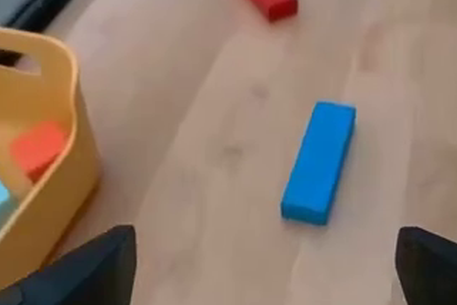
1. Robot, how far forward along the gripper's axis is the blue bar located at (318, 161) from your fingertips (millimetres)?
142 millimetres
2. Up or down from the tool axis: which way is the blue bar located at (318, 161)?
down
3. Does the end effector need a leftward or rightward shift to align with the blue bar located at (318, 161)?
right
